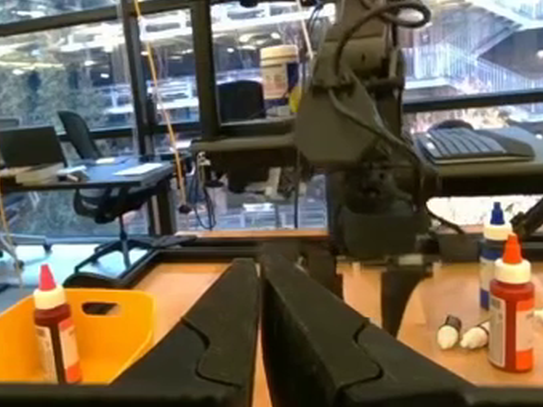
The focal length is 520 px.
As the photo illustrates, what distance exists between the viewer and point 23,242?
3.83 m

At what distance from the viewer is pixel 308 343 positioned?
0.07 metres

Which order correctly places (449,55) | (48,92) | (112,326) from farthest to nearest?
1. (48,92)
2. (449,55)
3. (112,326)

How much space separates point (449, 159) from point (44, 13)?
3.16m

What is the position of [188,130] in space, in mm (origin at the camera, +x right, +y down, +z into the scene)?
(-563, -487, 3409)

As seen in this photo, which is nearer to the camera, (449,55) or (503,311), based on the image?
(503,311)

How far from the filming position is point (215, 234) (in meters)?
0.90

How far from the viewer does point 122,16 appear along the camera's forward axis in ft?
10.61

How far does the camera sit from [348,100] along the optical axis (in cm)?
39.2

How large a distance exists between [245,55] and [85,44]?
111.7cm

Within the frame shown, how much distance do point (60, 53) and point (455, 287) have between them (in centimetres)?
336.3

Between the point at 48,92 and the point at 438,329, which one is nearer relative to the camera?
the point at 438,329

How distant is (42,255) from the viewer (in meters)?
3.71

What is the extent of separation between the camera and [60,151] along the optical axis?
7.646ft

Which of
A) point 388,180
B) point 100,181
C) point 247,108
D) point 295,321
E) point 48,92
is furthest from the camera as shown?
point 48,92

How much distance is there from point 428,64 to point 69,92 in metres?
2.33

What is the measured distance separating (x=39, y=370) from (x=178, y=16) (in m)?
3.09

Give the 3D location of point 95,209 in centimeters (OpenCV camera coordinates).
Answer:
(-109.5, 3.4, 311.0)

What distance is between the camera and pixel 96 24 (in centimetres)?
327.7

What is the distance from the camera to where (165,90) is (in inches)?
132.62

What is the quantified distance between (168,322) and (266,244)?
0.26 m

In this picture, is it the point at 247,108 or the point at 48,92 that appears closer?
the point at 247,108

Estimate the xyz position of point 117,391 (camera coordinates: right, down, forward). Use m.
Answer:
(-0.010, 0.012, 0.033)
